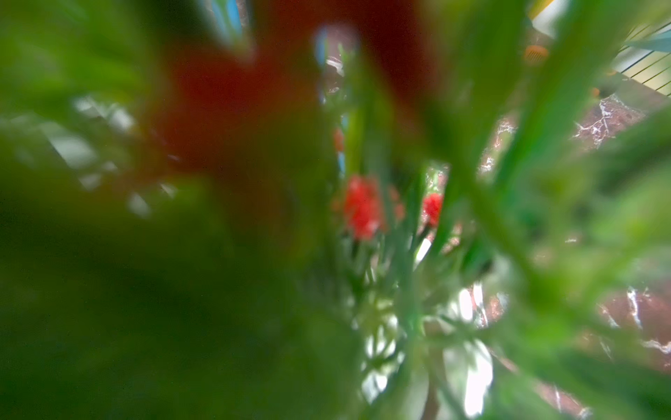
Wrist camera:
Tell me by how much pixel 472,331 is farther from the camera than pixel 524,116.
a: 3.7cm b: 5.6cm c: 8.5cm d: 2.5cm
d
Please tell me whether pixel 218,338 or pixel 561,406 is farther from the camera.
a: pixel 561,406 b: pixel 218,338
a
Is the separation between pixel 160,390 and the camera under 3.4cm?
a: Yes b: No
b
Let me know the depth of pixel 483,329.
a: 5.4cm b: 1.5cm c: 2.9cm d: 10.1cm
d
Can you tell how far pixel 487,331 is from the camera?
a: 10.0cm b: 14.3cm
a
